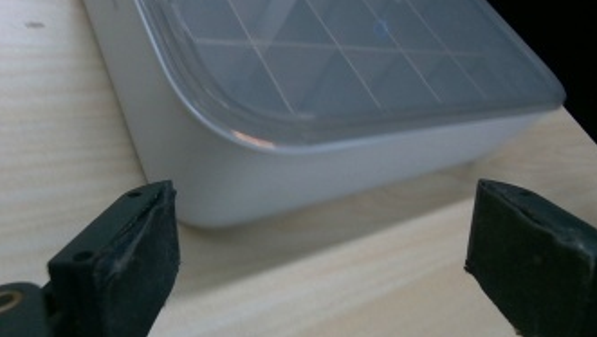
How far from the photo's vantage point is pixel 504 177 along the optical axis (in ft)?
1.214

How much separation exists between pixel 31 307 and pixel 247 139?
8.2 centimetres

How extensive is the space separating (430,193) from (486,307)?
0.087 meters

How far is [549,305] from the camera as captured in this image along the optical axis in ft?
0.230

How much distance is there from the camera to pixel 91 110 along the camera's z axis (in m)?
0.202

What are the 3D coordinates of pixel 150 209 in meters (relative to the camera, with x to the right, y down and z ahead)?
(-0.032, 0.009, 0.084)

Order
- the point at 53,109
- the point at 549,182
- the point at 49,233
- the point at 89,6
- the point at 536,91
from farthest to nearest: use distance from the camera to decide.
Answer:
the point at 549,182
the point at 536,91
the point at 89,6
the point at 53,109
the point at 49,233

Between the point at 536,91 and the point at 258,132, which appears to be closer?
the point at 258,132

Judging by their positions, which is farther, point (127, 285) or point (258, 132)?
point (258, 132)

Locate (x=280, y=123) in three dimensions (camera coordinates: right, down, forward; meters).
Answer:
(-0.007, -0.016, 0.142)

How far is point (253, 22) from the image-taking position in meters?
0.207

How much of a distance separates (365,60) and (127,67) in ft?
0.423

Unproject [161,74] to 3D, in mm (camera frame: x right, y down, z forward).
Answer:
(-48, -33, 138)

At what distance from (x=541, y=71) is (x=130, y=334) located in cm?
34.5

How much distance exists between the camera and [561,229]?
70mm

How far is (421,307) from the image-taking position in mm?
232

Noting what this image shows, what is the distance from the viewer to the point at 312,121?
0.153m

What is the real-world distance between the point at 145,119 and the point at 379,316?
158mm

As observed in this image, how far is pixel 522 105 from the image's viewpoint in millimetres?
268

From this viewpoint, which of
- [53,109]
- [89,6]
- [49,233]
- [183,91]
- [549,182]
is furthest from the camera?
[549,182]

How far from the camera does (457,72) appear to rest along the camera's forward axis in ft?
0.884

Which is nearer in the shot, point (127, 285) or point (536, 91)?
point (127, 285)

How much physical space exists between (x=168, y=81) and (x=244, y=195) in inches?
2.36
